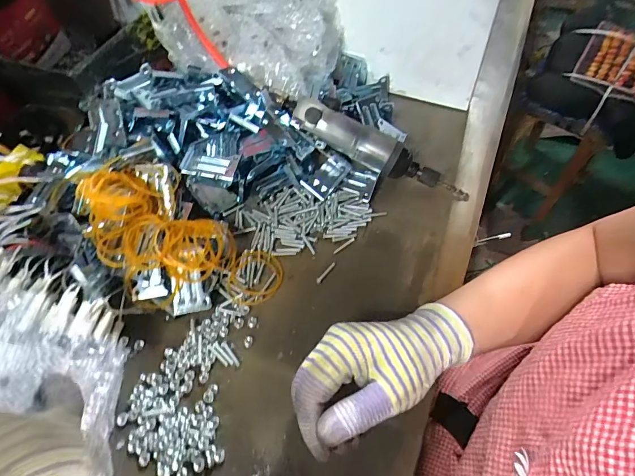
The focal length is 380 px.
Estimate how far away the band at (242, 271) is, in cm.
40.3
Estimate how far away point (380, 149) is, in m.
0.413
